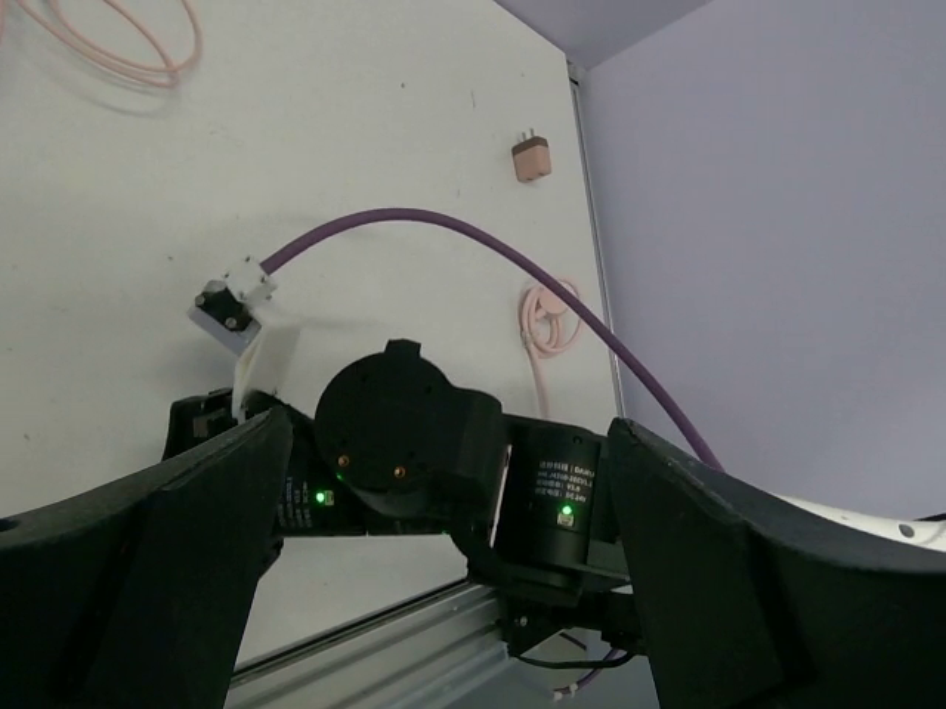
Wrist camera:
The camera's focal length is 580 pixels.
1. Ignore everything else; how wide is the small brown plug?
46 mm
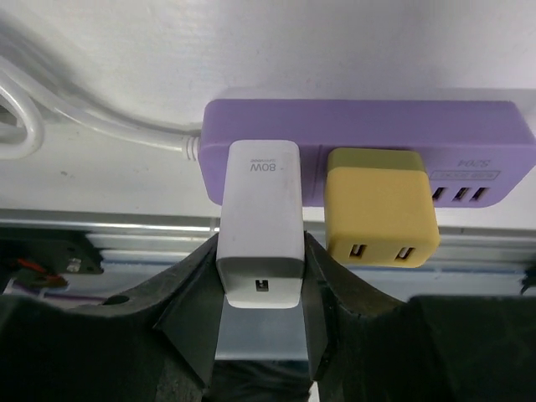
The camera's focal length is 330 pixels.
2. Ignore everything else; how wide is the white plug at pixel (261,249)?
30 mm
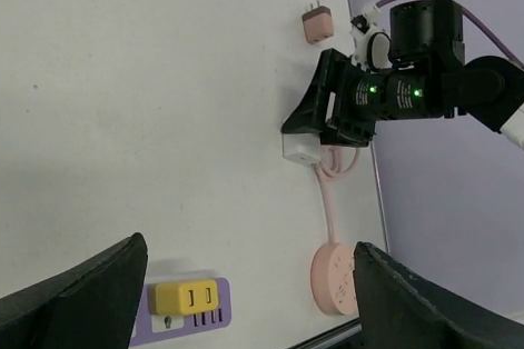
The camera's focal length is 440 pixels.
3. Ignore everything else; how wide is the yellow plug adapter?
25 mm
